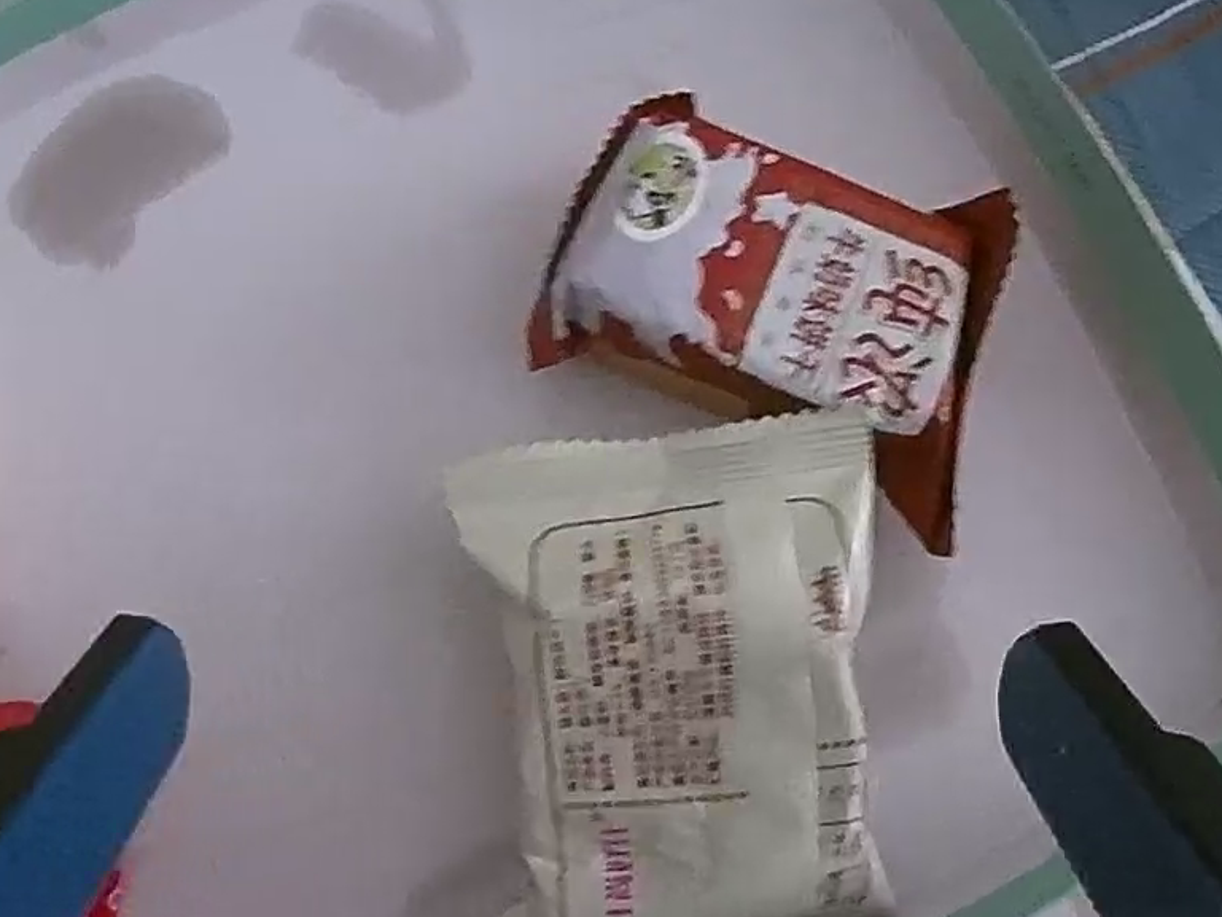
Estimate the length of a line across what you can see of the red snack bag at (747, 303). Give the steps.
True size: about 7.1 cm
Endpoints: (554, 245), (971, 372)
Size in the image = sqrt((971 - 554)^2 + (372 - 245)^2) = 436 px
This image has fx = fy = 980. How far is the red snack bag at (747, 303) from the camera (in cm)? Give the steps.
Distance from the camera = focal length * true size / size in the image = 980 * 7.1 / 436 = 16.0 cm
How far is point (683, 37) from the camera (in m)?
0.203
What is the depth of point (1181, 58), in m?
0.202
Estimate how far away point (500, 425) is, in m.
0.175
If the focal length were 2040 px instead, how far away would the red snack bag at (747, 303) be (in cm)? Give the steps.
Distance from the camera = focal length * true size / size in the image = 2040 * 7.1 / 436 = 33.2 cm
